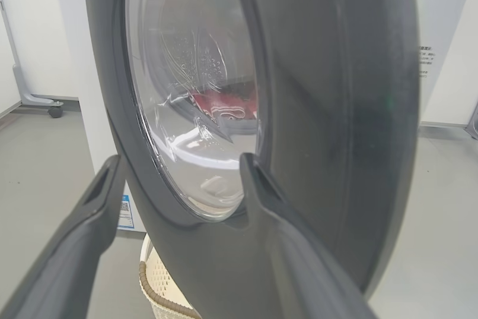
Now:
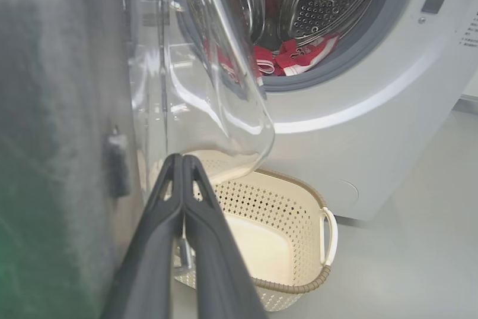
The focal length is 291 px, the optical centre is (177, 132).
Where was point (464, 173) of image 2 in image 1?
[452, 197]
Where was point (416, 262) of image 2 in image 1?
[416, 293]
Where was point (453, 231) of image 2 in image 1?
[449, 257]
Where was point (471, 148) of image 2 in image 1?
[454, 172]
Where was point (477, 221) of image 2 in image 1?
[471, 245]
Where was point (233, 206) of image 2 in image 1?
hidden
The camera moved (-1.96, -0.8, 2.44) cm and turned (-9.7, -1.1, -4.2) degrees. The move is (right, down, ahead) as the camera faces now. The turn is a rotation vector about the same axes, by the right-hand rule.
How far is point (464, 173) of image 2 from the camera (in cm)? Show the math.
In image 1: (452, 197)
Lens distortion: too large to triangulate
Estimated depth ≈ 79.9 cm
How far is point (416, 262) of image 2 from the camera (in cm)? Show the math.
In image 1: (416, 293)
Lens distortion: too large to triangulate
Estimated depth ≈ 57.9 cm
